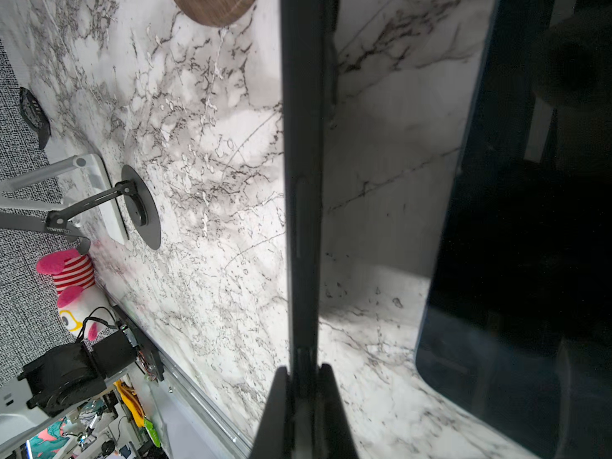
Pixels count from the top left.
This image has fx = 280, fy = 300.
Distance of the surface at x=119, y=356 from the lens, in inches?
~19.3 in

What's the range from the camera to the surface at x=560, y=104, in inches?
~2.5 in

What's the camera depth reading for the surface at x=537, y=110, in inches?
~2.6 in

